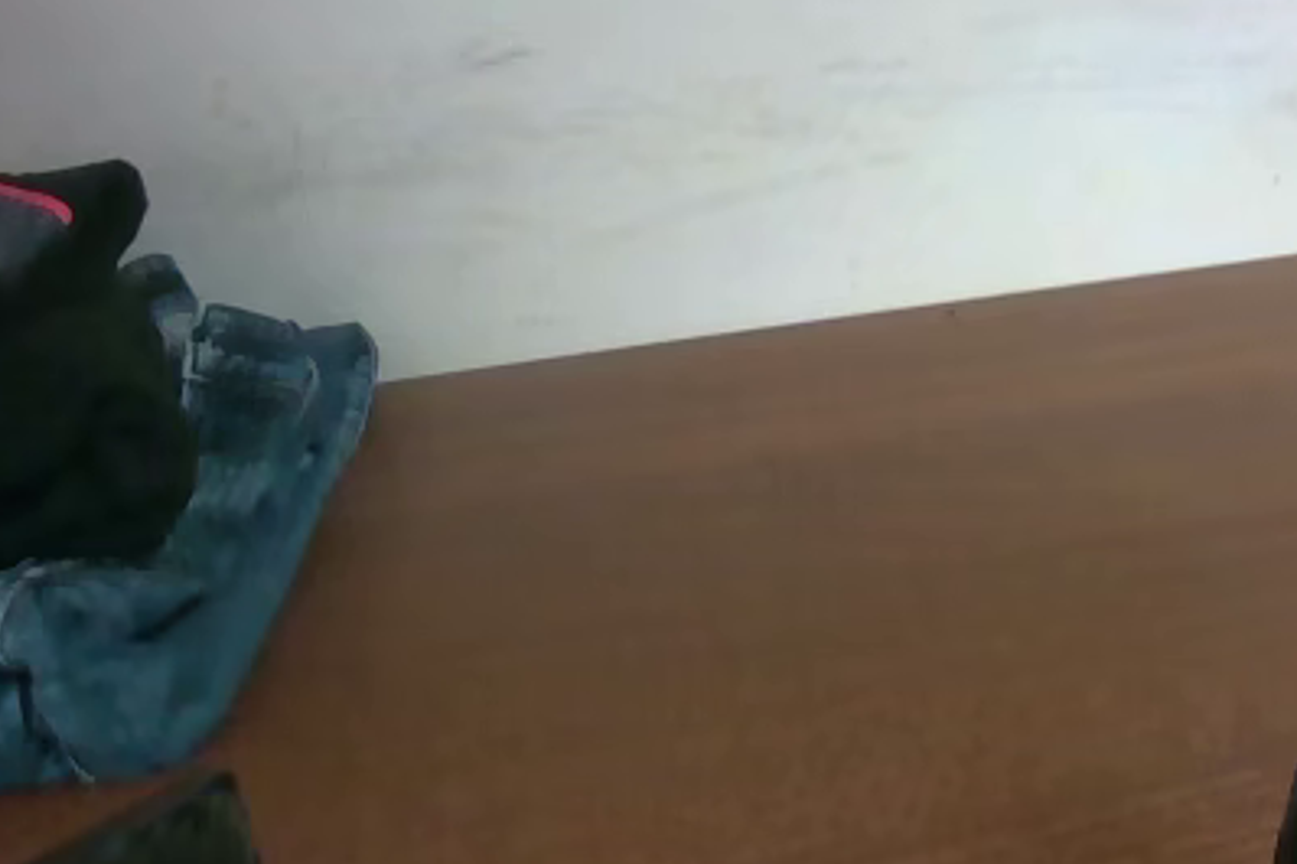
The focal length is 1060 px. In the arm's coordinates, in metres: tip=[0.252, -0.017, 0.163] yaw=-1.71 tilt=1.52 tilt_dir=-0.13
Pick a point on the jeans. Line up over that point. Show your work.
Jeans: pixel (60, 673)
Going straight down, the gripper lands: below the image
Gap right in the image ≈ -0.238 m
Gap up in the image ≈ 0.188 m
Image right, in the arm's axes = (cos(yaw), sin(yaw)) = (cos(-1.71), sin(-1.71)) = (-0.139, -0.990)
Image up, in the arm's axes = (-sin(yaw), cos(yaw)) = (0.990, -0.139)
Move = gap right * image right + gap up * image up = -0.238 * (-0.139, -0.990) + 0.188 * (0.990, -0.139) = (0.219, 0.209) m
New position = tip + move = (0.252, -0.017) + (0.219, 0.209) = (0.471, 0.192) m
Distance to move = sqrt(0.219^2 + 0.209^2) = 0.303 m
Lined up already (within 0.02 m)? 0.303 >= 0.02, so no
